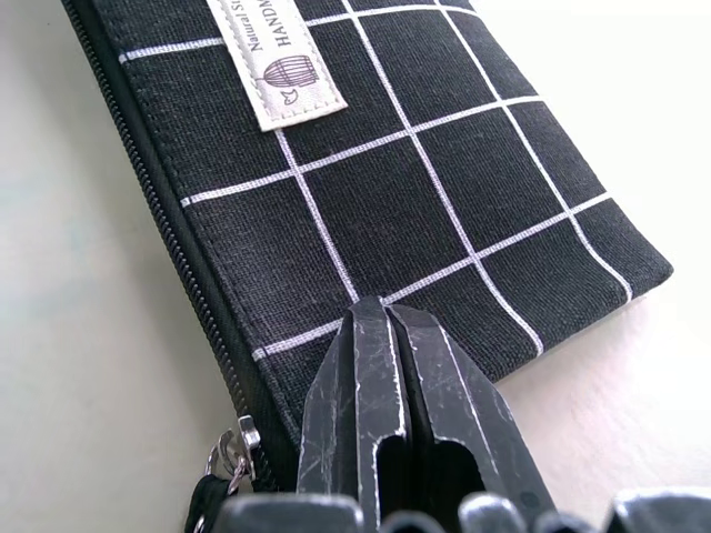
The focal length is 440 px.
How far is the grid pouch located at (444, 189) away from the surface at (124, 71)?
Around 89 millimeters
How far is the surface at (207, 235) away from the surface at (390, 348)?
Around 53 millimeters
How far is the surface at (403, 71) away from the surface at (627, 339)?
Around 118 millimeters
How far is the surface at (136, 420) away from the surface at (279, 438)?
Around 41 millimeters
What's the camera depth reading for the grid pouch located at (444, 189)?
Around 126 millimeters
